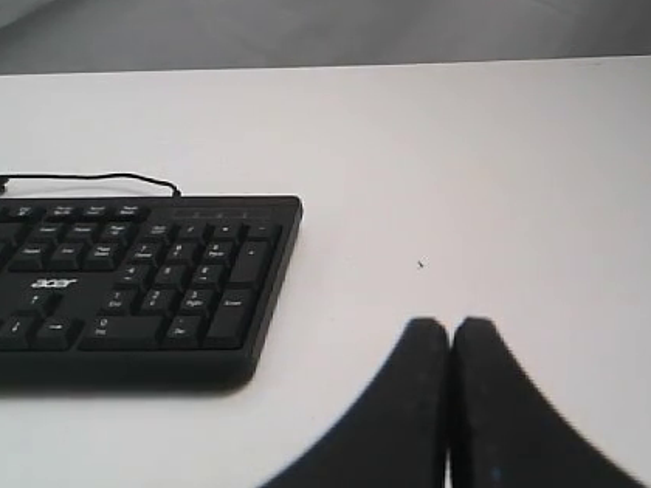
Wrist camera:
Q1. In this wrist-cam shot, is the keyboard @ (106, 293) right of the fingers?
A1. No

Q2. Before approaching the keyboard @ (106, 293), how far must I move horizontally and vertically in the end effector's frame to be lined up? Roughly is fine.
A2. Left 0.17 metres, down 0.11 metres

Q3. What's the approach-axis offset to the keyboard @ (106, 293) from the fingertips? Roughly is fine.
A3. About 0.25 metres

